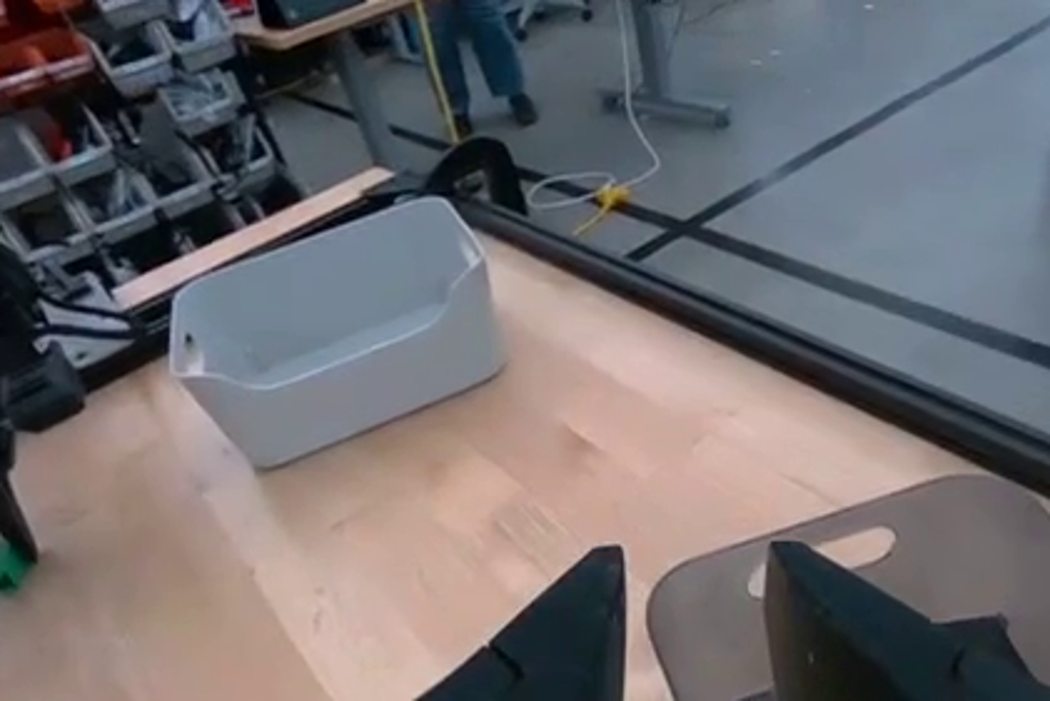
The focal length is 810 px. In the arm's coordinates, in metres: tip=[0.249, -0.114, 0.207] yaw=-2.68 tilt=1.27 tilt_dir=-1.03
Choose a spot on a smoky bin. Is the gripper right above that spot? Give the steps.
Smoky bin: pixel (986, 607)
Where the gripper would land: below the image
Gap right in the image ≈ 0.087 m
Gap up in the image ≈ 0.117 m
Image right, in the arm's axes = (cos(yaw), sin(yaw)) = (cos(-2.68), sin(-2.68)) = (-0.895, -0.445)
Image up, in the arm's axes = (-sin(yaw), cos(yaw)) = (0.445, -0.895)
Move = gap right * image right + gap up * image up = 0.087 * (-0.895, -0.445) + 0.117 * (0.445, -0.895) = (-0.026, -0.143) m
New position = tip + move = (0.249, -0.114) + (-0.026, -0.143) = (0.223, -0.257) m
Distance to move = sqrt((-0.026)^2 + (-0.143)^2) = 0.145 m
Lined up (within 0.02 m)? 0.145 >= 0.02, so no
